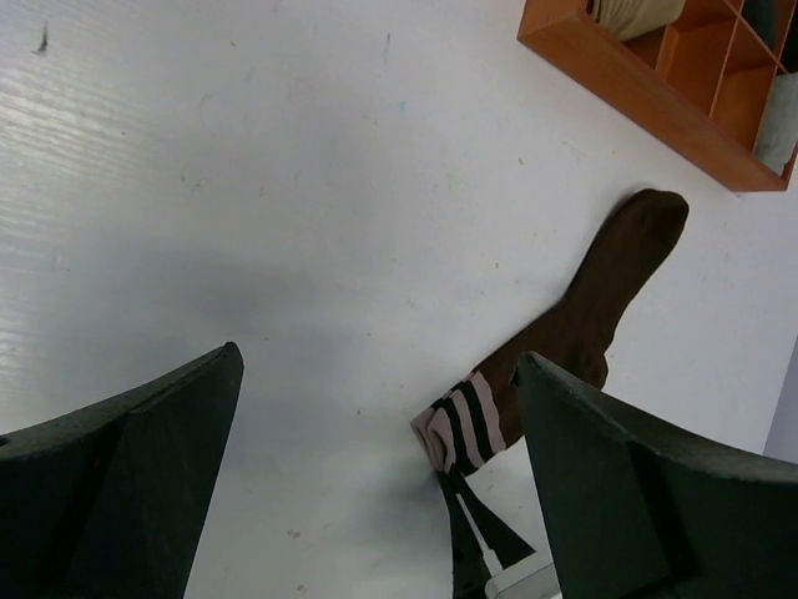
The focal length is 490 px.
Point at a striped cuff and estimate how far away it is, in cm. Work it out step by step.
Location: (458, 431)
Edge pixels: (428, 455), (495, 406)
Size in pixels = √((495 − 428)² + (455 − 406)²) = 83 px
Physical size ≈ 6.4 cm
Depth = focal length × physical size ÷ size in pixels = 490 × 6.4 ÷ 83 = 37.8 cm
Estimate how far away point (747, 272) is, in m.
0.568
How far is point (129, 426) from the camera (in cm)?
8.9
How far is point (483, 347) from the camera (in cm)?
36.1
